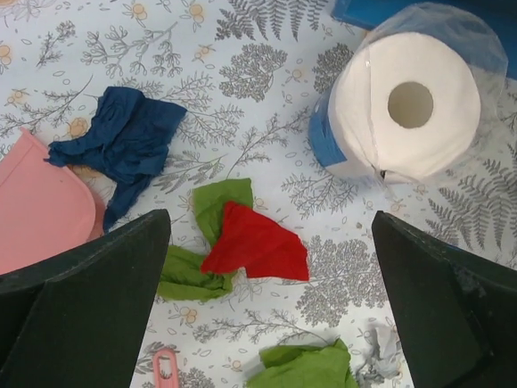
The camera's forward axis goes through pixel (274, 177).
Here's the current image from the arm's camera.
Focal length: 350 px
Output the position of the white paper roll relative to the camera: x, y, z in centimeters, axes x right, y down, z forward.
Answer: 9.6, -5.1, 25.6
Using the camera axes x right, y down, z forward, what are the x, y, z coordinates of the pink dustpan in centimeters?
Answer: -21.8, 3.5, 33.4
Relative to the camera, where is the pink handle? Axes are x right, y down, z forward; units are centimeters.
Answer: -10.3, 16.7, 33.0
